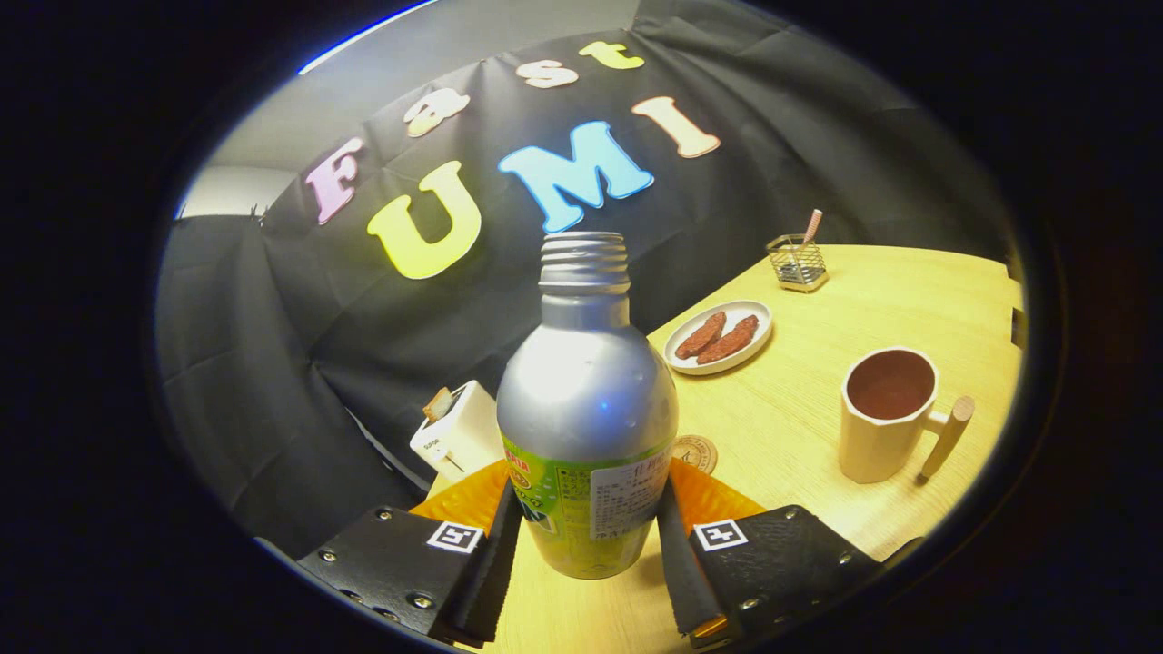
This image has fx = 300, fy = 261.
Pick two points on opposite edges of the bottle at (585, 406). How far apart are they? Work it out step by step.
Real size ≈ 5.6 cm
Opposite edges: (497, 406), (677, 406)
Size in the image = 677 - 497 = 180 px
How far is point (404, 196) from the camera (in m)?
0.613
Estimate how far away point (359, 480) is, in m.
0.569
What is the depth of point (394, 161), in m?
0.585
